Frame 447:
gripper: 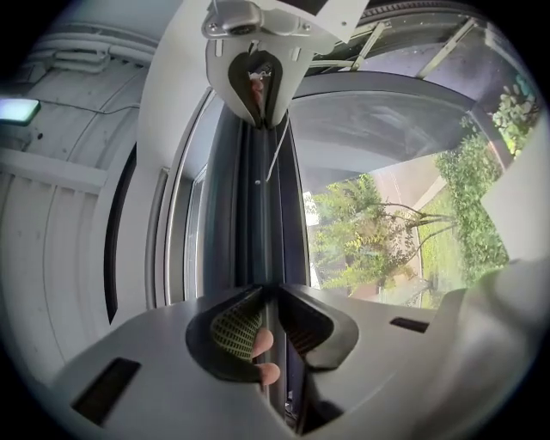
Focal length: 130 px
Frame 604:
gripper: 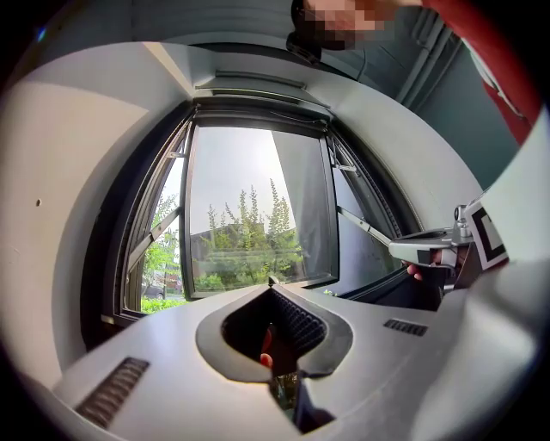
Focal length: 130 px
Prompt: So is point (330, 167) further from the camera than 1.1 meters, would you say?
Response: no

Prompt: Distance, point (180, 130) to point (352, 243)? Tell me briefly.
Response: Straight-line distance, point (180, 130) to point (352, 243): 0.879 meters.

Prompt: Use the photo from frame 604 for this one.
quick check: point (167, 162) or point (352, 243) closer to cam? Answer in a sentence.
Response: When point (167, 162) and point (352, 243) are compared by distance to the camera, the closer is point (167, 162).

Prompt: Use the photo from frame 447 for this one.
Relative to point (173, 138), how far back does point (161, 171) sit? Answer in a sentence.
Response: The additional distance from the camera to point (161, 171), beyond point (173, 138), is 0.178 meters.

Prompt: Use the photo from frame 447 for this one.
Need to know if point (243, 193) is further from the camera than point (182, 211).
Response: no

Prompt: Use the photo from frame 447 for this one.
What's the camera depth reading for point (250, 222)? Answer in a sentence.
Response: The distance between the lens and point (250, 222) is 0.122 meters.

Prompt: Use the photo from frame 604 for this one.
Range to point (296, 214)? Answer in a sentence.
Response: The distance between the lens and point (296, 214) is 0.595 meters.

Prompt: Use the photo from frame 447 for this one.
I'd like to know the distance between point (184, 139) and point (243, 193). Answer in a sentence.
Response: A string stretched from point (184, 139) to point (243, 193) would measure 0.220 meters.

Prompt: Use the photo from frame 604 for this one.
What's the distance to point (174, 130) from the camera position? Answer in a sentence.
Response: Point (174, 130) lies at roughly 0.301 meters from the camera.

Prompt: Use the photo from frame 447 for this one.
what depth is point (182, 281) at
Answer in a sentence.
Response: The scene depth at point (182, 281) is 0.589 meters.

